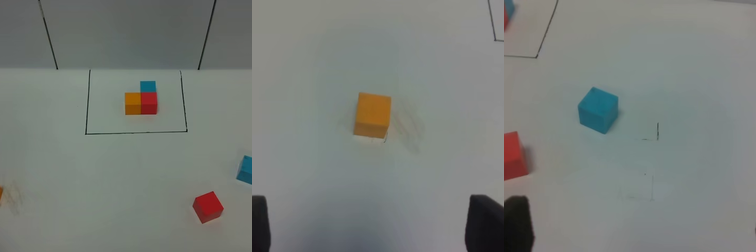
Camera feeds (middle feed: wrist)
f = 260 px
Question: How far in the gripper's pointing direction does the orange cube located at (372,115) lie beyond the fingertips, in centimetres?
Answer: Around 23.9 centimetres to go.

